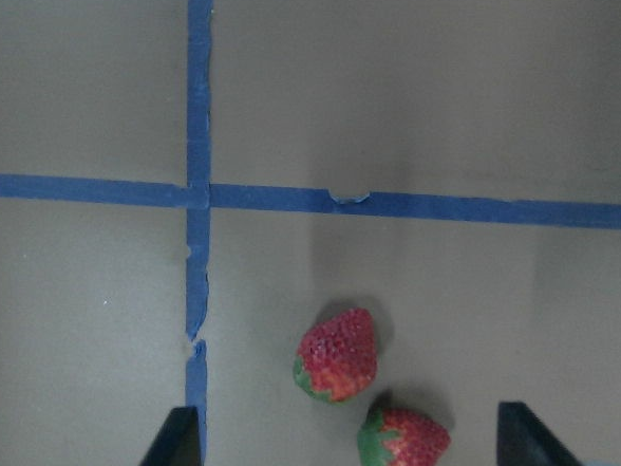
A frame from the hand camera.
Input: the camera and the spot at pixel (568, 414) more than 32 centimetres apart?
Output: no
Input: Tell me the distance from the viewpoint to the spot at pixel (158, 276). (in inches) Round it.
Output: 8 inches
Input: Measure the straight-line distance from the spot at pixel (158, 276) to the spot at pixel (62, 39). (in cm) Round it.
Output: 10 centimetres
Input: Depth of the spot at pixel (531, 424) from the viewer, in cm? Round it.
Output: 13 centimetres
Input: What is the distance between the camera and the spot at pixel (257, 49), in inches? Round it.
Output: 7 inches
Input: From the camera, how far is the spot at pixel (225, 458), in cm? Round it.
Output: 22 centimetres
